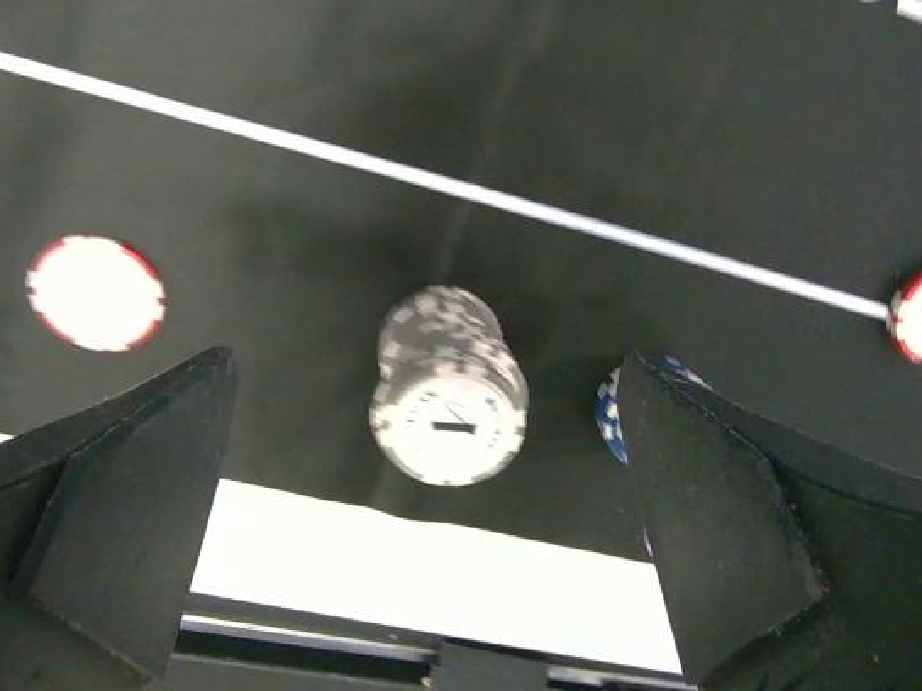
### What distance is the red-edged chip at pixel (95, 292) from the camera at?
21.7 cm.

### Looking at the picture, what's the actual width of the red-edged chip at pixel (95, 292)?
4.3 cm.

